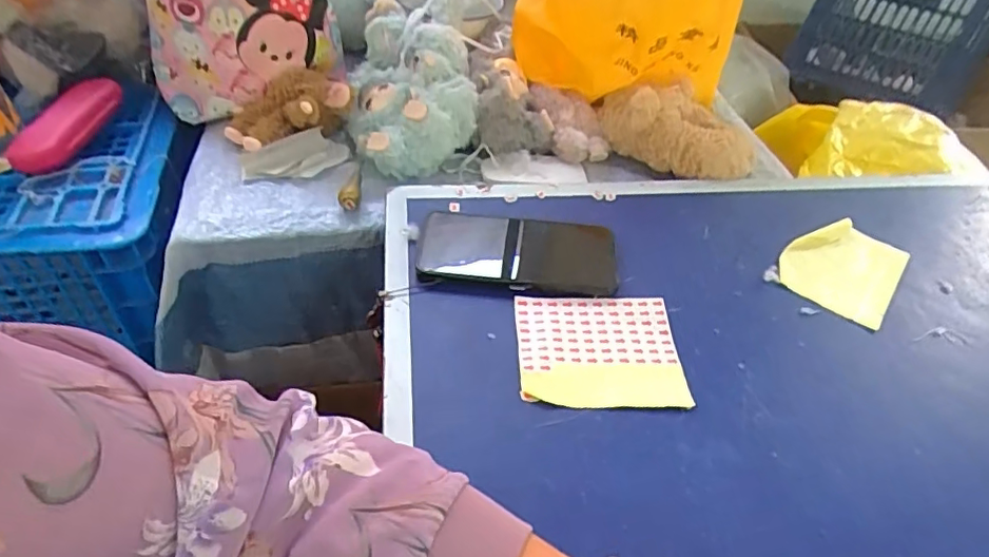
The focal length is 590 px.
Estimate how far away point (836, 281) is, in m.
0.515
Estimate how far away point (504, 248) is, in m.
0.499
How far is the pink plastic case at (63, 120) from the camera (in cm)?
58.3
